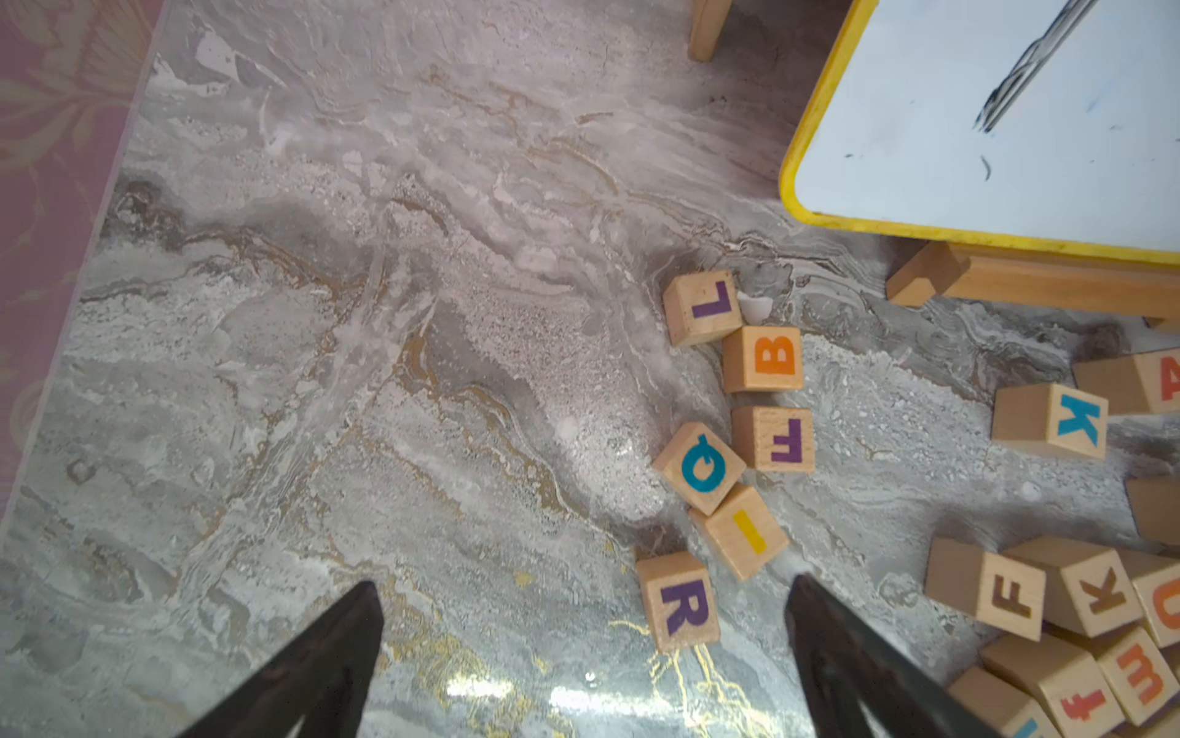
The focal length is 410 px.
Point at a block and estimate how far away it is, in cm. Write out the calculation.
Pixel: (673, 577)
Endpoints: (645, 608), (713, 594)
Apparent span = √((713 - 645)² + (608 - 594)²) = 69 px
True span ≈ 3.2 cm
Depth = focal length × true span / apparent span = 410 × 3.2 / 69 = 19.0 cm
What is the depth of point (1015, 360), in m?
0.241
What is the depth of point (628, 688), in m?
0.207
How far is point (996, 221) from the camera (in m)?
0.185
